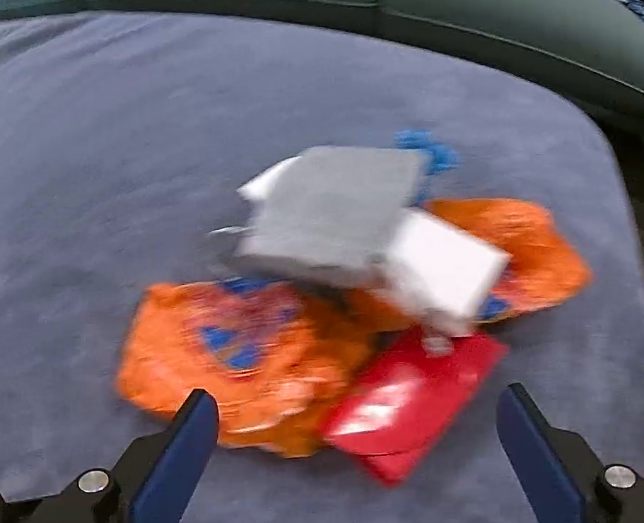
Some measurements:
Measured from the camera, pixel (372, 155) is 24.7 cm away.
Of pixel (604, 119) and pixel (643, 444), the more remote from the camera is pixel (604, 119).
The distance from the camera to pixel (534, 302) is 24.1 cm.
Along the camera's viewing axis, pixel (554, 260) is 24.8 cm out.
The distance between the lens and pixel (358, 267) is 19.7 cm.
